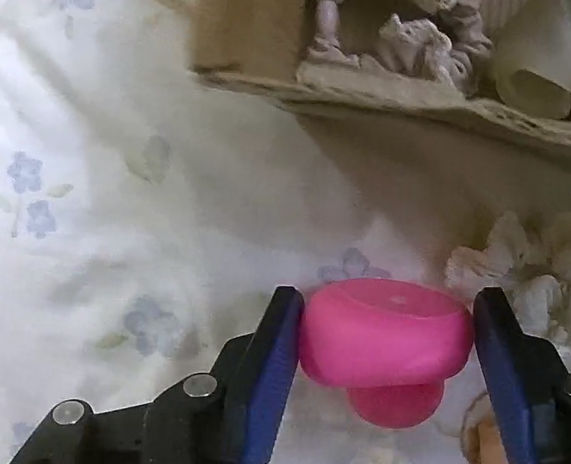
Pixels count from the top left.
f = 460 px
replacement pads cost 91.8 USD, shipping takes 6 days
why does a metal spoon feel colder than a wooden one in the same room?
Metal conducts heat away from your hand faster than wood does.

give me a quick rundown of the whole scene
Two dark gripper fingers are holding a smooth, bright pink object over a pale cloth printed with small bluish flowers. A cardboard-coloured box with light, crumpled-looking things in it sits along the top edge. More pale, ruffled material is on the right side.

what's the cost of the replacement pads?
91.8 USD

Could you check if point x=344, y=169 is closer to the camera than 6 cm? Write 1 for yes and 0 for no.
0

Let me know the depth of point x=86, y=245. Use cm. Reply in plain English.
About 15.5 cm from the camera.

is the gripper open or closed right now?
It's closed on a bright pink object.

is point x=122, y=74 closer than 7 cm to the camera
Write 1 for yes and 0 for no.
0

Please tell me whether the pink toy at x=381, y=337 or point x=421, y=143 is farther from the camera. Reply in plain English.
Probably point x=421, y=143.

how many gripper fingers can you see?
Two

